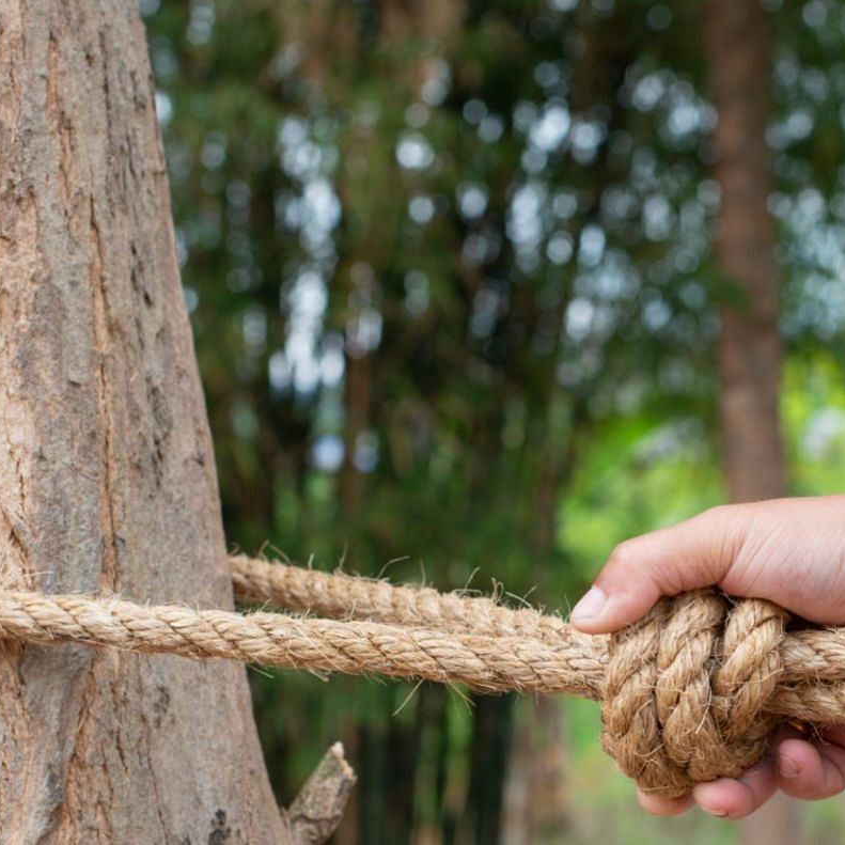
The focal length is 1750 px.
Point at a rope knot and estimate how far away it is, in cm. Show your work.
Position in the image: (692, 690)
Endpoints: (637, 782), (748, 599)
Apparent size = √((748 - 637)² + (782 - 599)²) = 214 px
Real size ≈ 9.5 cm
Distance = focal length · real size / apparent size = 1750 · 9.5 / 214 = 77.7 cm
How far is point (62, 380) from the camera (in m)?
0.796
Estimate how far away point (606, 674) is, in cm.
78.7
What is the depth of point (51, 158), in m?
0.800
